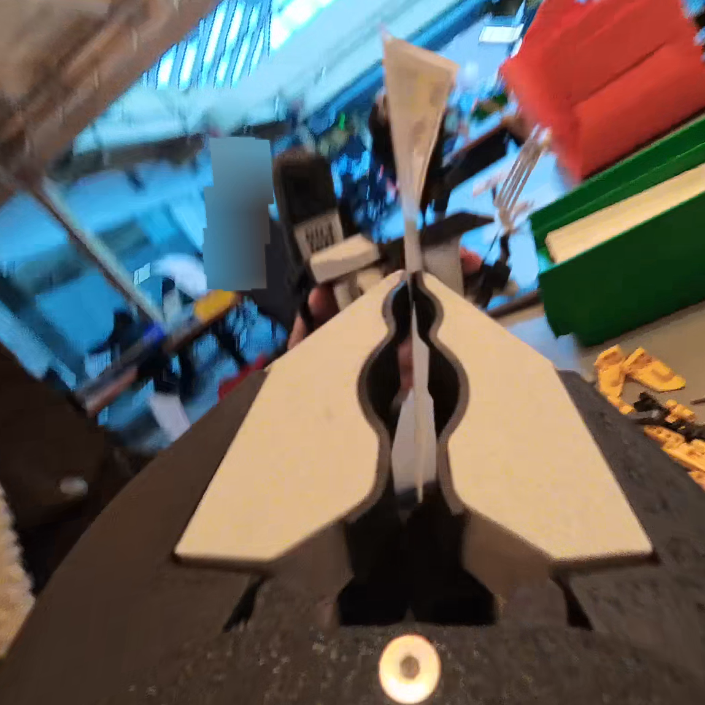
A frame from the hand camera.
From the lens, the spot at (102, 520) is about 0.075m away.
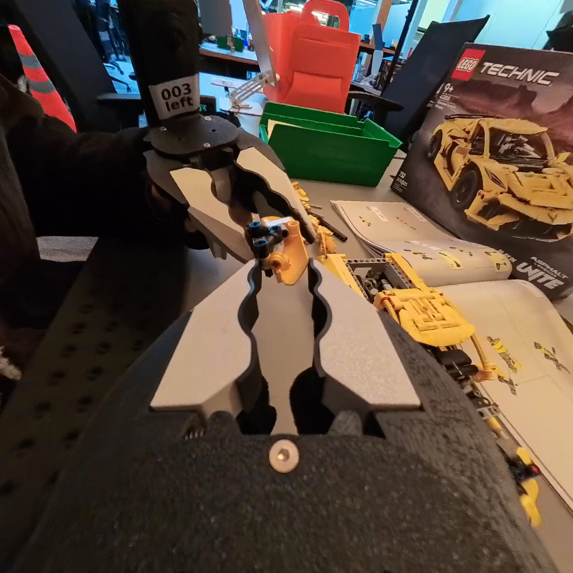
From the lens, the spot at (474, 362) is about 0.254m away.
